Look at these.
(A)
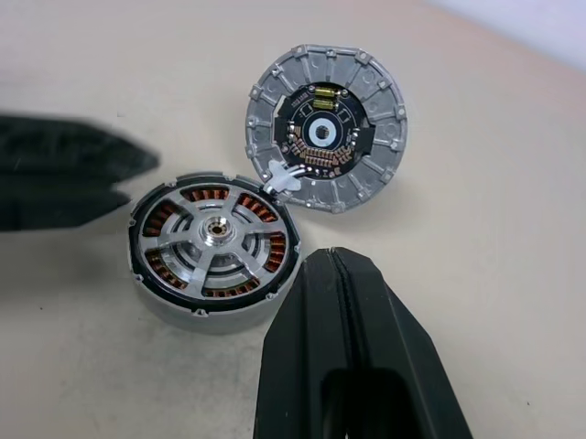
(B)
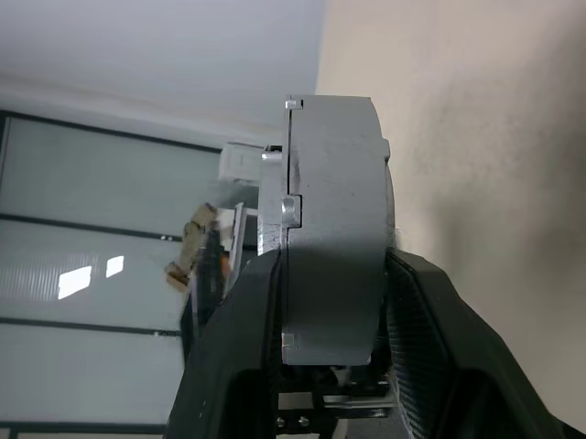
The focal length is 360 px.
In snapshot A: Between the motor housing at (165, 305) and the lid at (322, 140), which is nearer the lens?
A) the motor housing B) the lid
A

